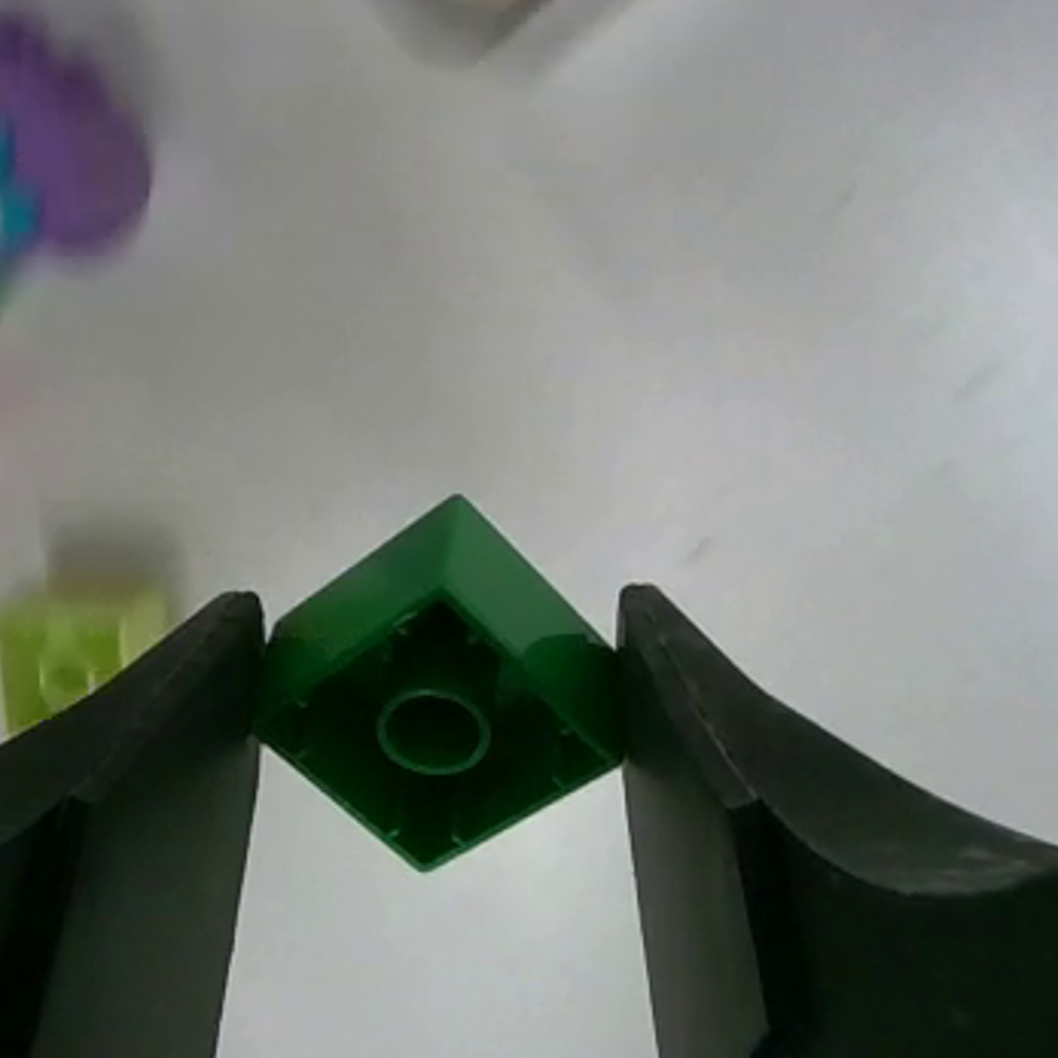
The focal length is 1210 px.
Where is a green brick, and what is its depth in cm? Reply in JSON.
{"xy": [440, 693], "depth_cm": 13.5}
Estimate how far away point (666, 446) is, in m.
0.251
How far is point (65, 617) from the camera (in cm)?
28.0
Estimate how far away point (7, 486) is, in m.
0.280
